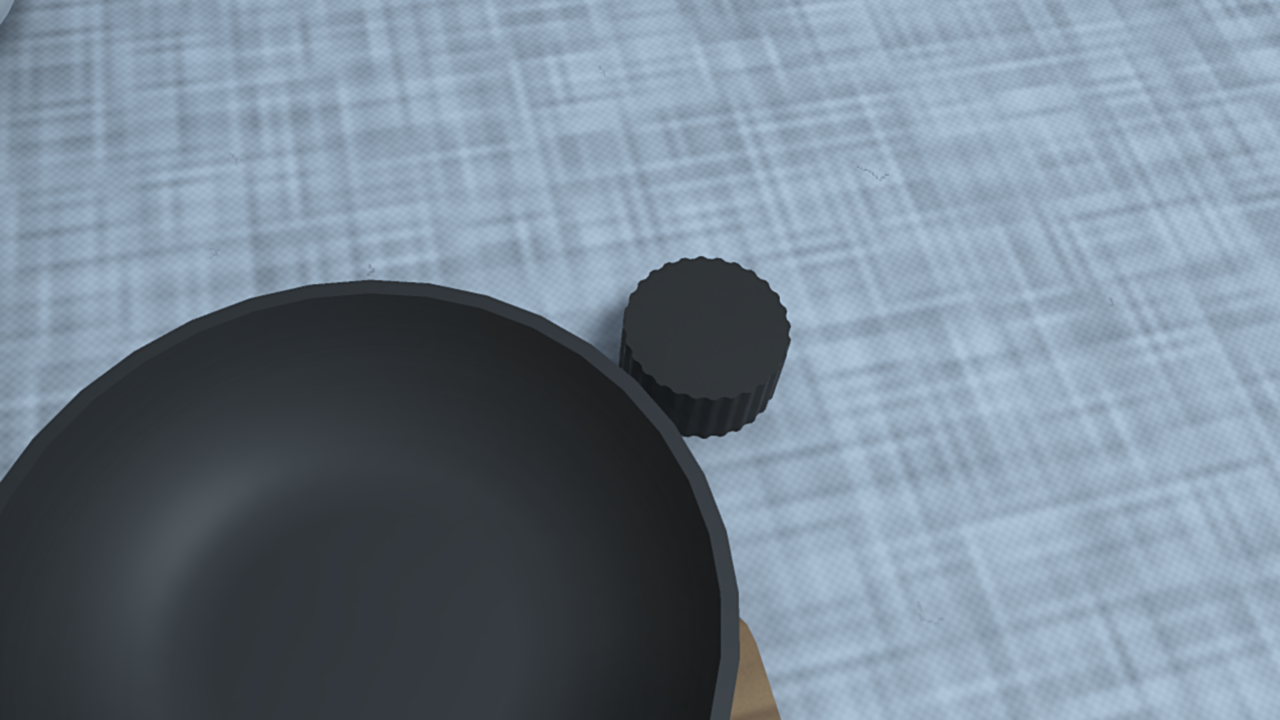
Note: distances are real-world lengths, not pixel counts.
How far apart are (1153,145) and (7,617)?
262 millimetres

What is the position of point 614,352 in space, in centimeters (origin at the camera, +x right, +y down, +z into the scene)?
(-0.5, -0.2, 25.1)

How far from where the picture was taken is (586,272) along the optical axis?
0.855 feet

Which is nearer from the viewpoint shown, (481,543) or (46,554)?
(46,554)

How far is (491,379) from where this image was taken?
0.23 metres

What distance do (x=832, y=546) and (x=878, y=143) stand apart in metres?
0.10

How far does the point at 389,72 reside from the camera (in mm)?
285

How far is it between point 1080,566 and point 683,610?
0.08 m

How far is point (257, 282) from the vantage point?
0.25 m

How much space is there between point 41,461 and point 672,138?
0.15 metres

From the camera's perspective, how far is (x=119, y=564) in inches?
8.19

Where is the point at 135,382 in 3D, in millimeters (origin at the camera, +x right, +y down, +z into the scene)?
(-88, 4, 210)

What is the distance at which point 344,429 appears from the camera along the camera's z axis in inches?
8.91

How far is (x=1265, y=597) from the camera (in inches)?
9.20

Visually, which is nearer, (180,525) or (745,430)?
(180,525)

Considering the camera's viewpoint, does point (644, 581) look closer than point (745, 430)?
Yes

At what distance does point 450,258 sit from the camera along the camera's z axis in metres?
0.26
